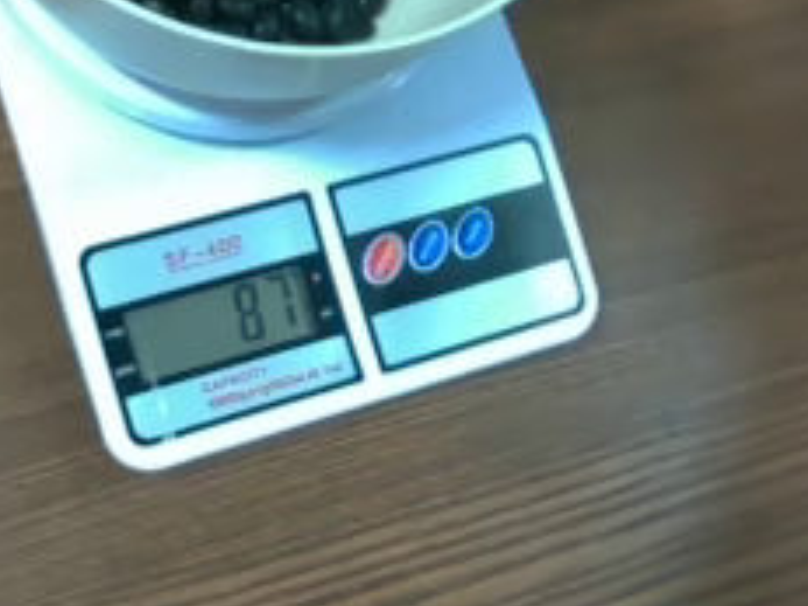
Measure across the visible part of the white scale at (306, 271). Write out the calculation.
True span ≈ 15.0 cm
Edge pixels: (32, 195), (516, 54)
Apparent span = √((516 − 32)² + (195 − 54)²) = 504 px
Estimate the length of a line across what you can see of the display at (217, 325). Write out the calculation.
True span ≈ 5.1 cm
Edge pixels: (135, 349), (310, 298)
Apparent span = √((310 − 135)² + (349 − 298)²) = 182 px
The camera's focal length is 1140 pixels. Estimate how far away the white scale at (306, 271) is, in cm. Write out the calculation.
Depth = focal length × true span ÷ apparent span = 1140 × 15.0 ÷ 504 = 33.9 cm
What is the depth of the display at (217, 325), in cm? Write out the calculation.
Depth = focal length × true span ÷ apparent span = 1140 × 5.1 ÷ 182 = 31.9 cm
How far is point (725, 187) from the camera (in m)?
0.37
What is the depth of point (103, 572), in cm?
31.2
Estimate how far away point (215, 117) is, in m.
0.30
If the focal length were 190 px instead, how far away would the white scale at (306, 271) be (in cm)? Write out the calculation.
Depth = focal length × true span ÷ apparent span = 190 × 15.0 ÷ 504 = 5.7 cm
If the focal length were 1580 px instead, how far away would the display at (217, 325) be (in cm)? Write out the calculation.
Depth = focal length × true span ÷ apparent span = 1580 × 5.1 ÷ 182 = 44.3 cm
